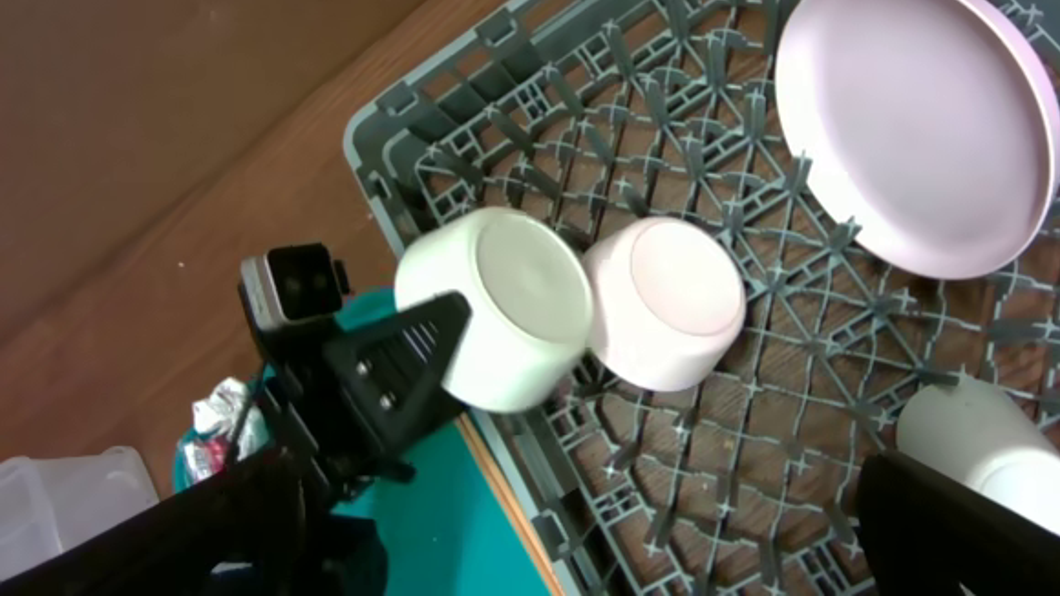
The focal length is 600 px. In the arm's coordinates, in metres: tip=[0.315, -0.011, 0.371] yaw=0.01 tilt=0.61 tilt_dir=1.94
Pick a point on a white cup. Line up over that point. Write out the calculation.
White cup: at (494, 256)
Where the gripper would land: (692, 381)
Error right in the image ≈ -0.095 m
Error up in the image ≈ 0.068 m
Image right, in the arm's axes = (cos(yaw), sin(yaw)) = (cos(0.01), sin(0.01)) = (1.000, 0.010)
Image up, in the arm's axes = (-sin(yaw), cos(yaw)) = (-0.010, 1.000)
Move = error right × image right + error up × image up = -0.095 × (1.000, 0.010) + 0.068 × (-0.010, 1.000) = (-0.096, 0.067) m
Target = tip + move = (0.315, -0.011) + (-0.096, 0.067) = (0.219, 0.056) m
Distance to move = √((-0.096)² + 0.067²) = 0.117 m
Already lined up (within 0.02 m)? 0.117 ≥ 0.02, so no
